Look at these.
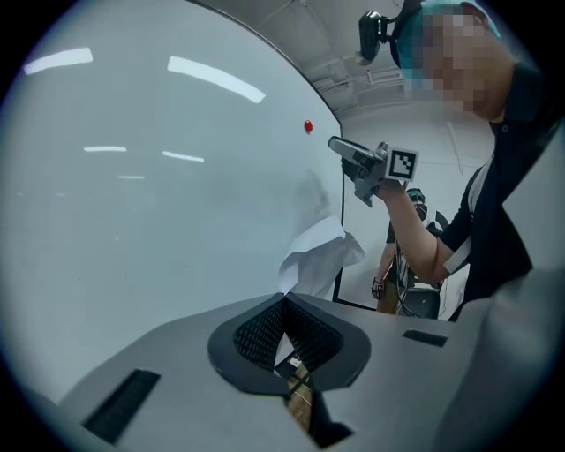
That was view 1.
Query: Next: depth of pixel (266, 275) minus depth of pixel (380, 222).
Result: -1.314 meters
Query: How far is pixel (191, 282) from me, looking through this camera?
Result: 0.136 meters
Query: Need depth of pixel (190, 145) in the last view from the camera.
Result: 0.123 meters
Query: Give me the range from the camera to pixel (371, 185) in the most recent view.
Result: 0.262 meters
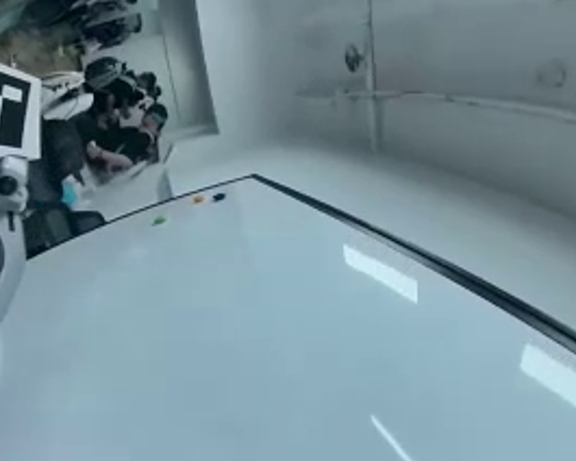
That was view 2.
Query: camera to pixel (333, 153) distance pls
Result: 2.917 meters
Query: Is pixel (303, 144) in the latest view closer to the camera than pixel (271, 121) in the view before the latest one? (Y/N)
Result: N
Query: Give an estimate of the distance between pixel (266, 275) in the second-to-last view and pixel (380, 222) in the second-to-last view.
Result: 1.853 meters
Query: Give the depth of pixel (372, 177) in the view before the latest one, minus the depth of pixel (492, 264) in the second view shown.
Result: -0.796 meters
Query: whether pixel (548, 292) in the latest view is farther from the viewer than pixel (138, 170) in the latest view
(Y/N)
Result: N
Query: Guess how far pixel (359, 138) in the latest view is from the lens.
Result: 2.974 meters
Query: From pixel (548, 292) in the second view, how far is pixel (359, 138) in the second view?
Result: 2.354 meters
